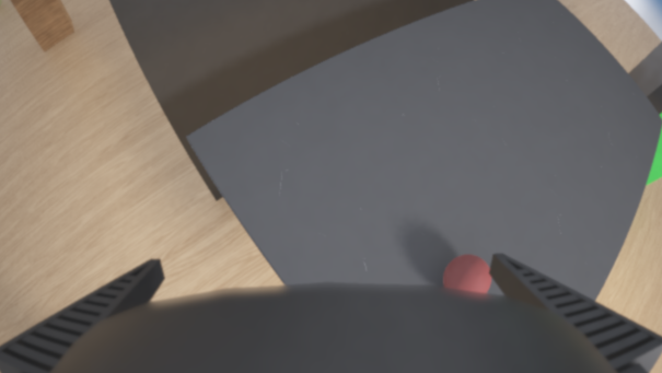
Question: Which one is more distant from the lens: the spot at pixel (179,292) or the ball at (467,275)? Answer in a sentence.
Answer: Comparing how far the spot at pixel (179,292) and the ball at (467,275) are from the camera, the farther is the spot at pixel (179,292).

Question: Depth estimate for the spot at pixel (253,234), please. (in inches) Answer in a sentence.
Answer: The spot at pixel (253,234) appears at a camera distance of 14.5 in.

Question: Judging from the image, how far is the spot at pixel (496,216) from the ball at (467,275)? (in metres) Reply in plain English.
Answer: Straight-line distance, the spot at pixel (496,216) to the ball at (467,275): 0.132 m.

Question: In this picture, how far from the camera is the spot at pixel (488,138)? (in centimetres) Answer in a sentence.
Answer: The distance from the camera to the spot at pixel (488,138) is 45.9 cm.

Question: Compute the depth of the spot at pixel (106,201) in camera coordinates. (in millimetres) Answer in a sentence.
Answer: The distance from the camera to the spot at pixel (106,201) is 949 mm.

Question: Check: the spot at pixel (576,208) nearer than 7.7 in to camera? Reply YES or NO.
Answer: NO

